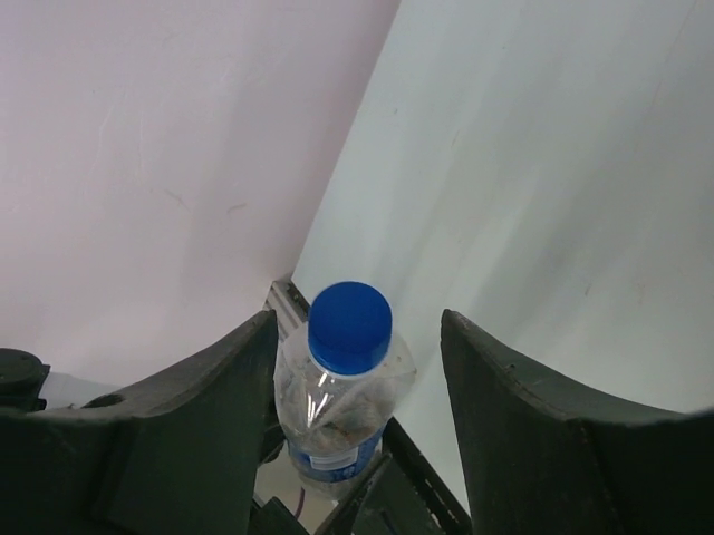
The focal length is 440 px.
If the camera's axes are x forward, y left, z up, what are the coordinates of the blue label relative to the camera, in centimeters?
(24.0, 2.0, -11.0)

Using a camera-centered coordinate system with x forward, y left, z up, where is the bottle, in centimeters?
(15.2, 0.5, -3.5)

